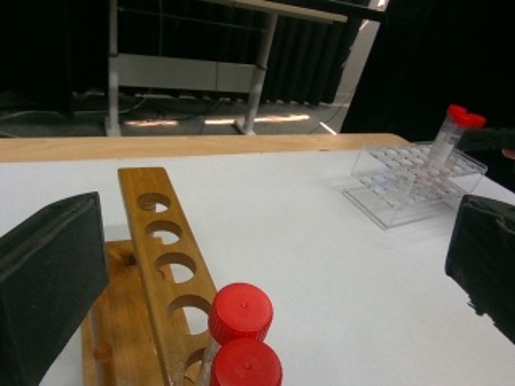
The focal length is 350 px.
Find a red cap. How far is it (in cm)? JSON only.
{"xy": [247, 364], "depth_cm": 10.2}
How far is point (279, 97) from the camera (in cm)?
258.4
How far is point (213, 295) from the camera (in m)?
0.178
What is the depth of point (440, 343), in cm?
29.0
